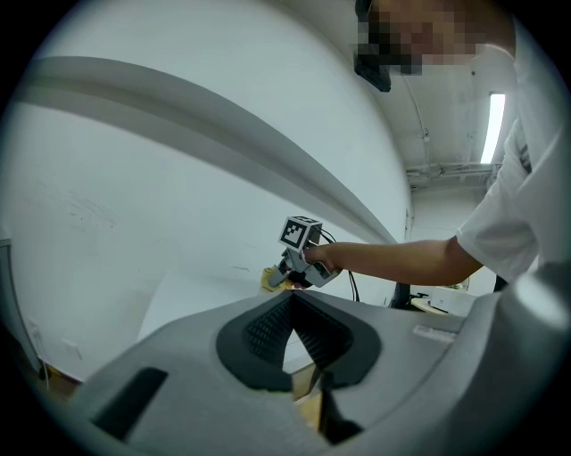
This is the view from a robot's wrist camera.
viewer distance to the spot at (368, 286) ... 135 centimetres
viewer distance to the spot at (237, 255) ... 51 centimetres
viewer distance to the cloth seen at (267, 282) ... 35 centimetres
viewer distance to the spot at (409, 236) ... 232 centimetres
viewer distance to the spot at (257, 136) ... 47 centimetres
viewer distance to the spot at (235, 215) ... 50 centimetres
